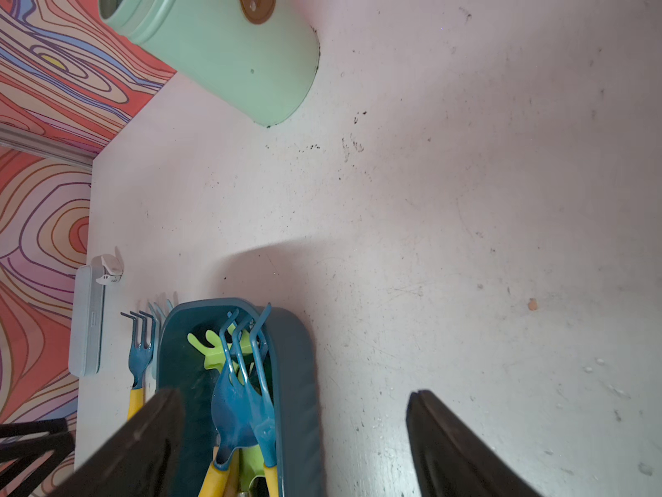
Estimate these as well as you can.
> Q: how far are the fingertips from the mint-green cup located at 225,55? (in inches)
Around 9.6 inches
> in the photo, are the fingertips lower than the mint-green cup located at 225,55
Yes
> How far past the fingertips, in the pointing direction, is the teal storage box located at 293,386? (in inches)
Around 3.1 inches
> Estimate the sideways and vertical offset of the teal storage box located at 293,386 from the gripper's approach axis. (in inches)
Left by 0.2 inches / down by 3.5 inches
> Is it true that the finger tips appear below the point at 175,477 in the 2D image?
No
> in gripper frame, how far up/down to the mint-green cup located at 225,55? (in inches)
Up by 4.6 inches
